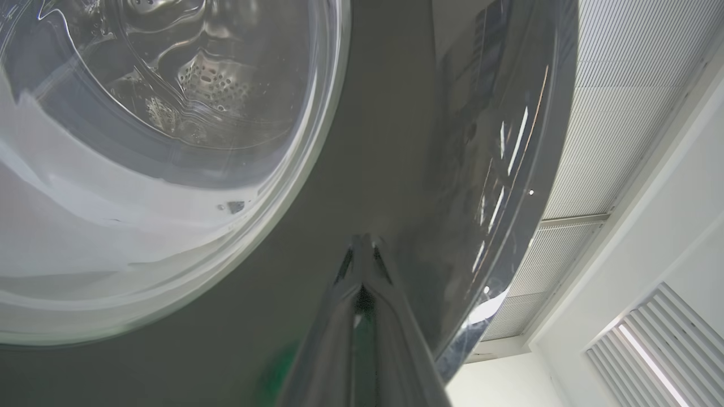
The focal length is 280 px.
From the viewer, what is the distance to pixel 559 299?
2131mm

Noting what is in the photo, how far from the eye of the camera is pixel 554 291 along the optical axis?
7.151ft

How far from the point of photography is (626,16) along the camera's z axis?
1.11 meters

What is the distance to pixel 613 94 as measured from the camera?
1304mm

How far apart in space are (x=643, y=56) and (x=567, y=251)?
1273 mm

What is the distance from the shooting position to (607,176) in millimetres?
1592

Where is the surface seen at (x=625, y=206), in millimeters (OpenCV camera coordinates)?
(1657, 67, 1670)

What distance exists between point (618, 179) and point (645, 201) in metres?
0.20

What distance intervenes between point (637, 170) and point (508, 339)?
178.5 centimetres

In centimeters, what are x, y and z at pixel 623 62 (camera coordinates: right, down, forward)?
(122.0, -62.3, 121.9)

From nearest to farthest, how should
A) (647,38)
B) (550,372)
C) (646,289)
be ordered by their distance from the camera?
1. (647,38)
2. (646,289)
3. (550,372)

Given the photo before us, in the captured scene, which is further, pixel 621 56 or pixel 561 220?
pixel 561 220

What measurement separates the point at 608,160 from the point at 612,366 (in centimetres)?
144.7

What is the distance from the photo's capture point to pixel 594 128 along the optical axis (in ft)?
4.58

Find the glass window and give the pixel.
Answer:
(169, 142)

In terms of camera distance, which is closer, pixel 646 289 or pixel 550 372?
pixel 646 289

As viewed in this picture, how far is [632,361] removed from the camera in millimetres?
1683

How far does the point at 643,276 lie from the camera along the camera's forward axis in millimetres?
1612
